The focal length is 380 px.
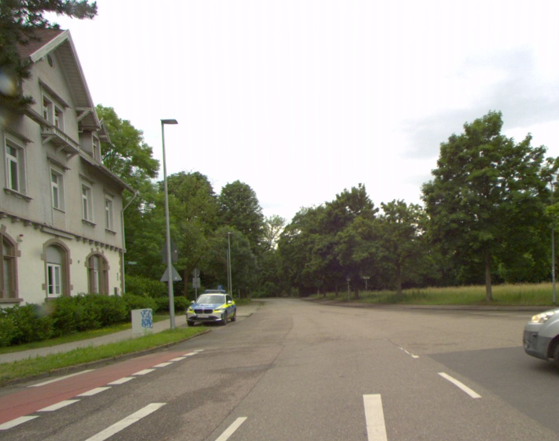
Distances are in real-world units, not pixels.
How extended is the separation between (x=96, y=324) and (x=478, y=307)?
67.7 ft

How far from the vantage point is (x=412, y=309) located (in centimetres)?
2540

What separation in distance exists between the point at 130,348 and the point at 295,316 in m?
13.4

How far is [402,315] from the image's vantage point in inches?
782

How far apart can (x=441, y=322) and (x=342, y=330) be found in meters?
4.58

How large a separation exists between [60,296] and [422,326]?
17544 millimetres

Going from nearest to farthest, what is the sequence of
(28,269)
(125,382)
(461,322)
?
(125,382)
(461,322)
(28,269)

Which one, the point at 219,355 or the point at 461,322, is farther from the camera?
the point at 461,322

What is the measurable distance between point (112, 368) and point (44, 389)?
2.09m

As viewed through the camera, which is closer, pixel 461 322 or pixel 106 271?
pixel 461 322

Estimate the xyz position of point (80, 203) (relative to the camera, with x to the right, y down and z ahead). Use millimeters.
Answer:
(-10032, -625, 23124)

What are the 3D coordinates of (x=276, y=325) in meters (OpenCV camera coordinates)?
(-0.01, 5.13, 18.34)

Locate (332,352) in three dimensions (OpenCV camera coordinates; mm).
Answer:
(1391, 3352, 9208)

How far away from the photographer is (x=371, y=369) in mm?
6872

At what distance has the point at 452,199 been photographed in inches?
884

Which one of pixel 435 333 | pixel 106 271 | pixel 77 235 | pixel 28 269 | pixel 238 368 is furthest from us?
pixel 106 271

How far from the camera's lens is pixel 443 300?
29.4 m

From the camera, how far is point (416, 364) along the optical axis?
22.8ft

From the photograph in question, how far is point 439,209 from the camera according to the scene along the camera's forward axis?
2201cm

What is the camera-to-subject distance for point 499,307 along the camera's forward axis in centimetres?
2060

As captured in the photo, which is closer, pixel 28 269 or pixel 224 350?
pixel 224 350

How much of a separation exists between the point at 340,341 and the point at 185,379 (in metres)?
4.95

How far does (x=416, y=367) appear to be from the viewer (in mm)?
6742
